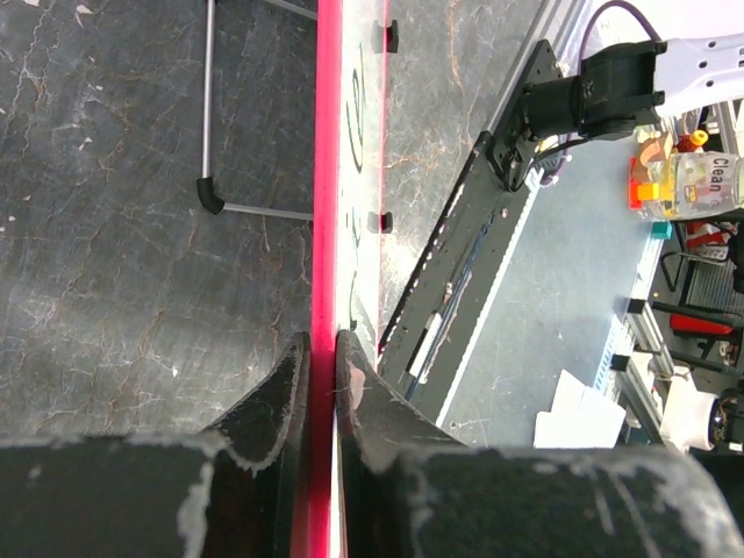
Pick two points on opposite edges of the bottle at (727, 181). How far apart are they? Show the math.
Actual size ≈ 9.4 cm
Opposite edges: (727, 154), (729, 211)
Size in the image = √((729 − 727)² + (211 − 154)²) = 57 px
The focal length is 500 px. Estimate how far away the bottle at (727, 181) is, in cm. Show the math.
Distance = focal length × actual size ÷ size in the image = 500 × 9.4 ÷ 57 = 82.5 cm
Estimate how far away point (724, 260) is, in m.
3.473
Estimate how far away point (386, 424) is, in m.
0.082
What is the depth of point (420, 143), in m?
0.483
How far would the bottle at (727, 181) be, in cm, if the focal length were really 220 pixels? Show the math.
Distance = focal length × actual size ÷ size in the image = 220 × 9.4 ÷ 57 = 36.3 cm
